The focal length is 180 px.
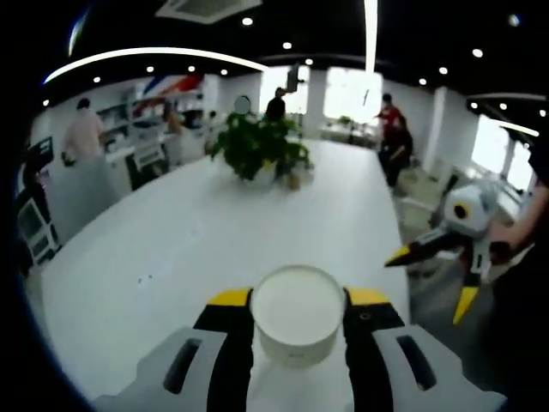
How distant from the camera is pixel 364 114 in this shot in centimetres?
412.4

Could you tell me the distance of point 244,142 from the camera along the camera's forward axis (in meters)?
0.581

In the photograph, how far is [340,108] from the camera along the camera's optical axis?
14.098 feet

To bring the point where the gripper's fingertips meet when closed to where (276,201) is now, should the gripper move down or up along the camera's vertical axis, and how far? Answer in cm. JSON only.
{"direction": "up", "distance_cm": 8.6}

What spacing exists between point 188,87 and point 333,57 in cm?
410.8

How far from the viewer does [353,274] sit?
39.7 cm

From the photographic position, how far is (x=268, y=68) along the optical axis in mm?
4317

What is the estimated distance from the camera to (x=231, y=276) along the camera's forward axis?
0.372 meters

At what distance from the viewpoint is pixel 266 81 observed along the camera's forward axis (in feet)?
14.958

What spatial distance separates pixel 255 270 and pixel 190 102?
5.742 metres

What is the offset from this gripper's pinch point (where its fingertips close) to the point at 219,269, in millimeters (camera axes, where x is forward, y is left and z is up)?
(261, 168, -84)

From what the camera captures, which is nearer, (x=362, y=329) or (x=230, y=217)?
(x=362, y=329)

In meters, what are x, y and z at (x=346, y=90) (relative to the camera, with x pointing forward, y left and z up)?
(3.993, -1.452, 3.234)

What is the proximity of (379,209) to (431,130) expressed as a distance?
4.897m

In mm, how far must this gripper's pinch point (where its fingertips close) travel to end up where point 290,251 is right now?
336

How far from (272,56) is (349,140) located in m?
3.426

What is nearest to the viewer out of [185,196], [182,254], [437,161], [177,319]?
[177,319]

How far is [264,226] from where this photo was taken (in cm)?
53.8

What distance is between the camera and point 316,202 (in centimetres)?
67.4

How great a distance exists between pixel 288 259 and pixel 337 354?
25.1 cm

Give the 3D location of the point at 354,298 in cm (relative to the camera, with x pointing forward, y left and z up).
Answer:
(9.1, -3.5, -4.9)

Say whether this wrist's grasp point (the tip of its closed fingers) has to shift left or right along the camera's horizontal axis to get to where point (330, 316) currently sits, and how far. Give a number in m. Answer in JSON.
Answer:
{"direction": "right", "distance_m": 0.022}

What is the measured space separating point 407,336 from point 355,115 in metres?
5.186

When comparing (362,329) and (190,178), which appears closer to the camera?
(362,329)

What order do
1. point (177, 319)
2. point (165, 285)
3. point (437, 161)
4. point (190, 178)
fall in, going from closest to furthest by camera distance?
point (177, 319), point (165, 285), point (190, 178), point (437, 161)

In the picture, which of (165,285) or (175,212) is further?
(175,212)

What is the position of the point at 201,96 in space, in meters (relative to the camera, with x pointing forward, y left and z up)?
(4.315, 2.839, 3.535)
